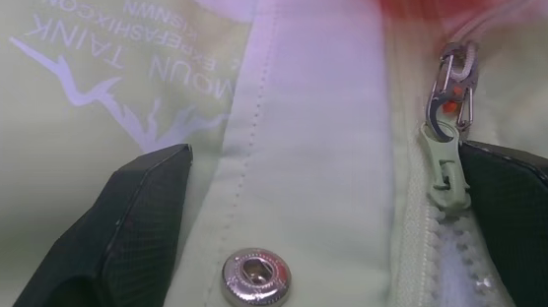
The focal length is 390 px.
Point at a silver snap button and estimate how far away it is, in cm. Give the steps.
Pixel: (255, 276)
Edges: (222, 279), (290, 279)
Size in the image = 290 − 222 = 68 px
True size ≈ 1.4 cm
Depth = focal length × true size / size in the image = 390 × 1.4 / 68 = 8.0 cm
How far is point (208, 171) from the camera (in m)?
0.10
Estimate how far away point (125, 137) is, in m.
0.10
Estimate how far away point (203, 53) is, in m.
0.12
